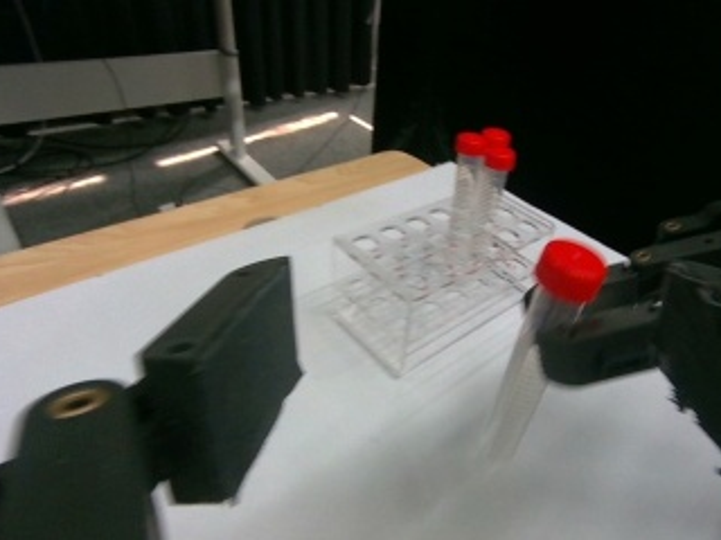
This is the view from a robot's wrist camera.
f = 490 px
[request] I'm about to grab the red cap located at (571, 266). How wide is it? A rough figure will do. Tell me briefly.
[reply] Close to 2 centimetres.
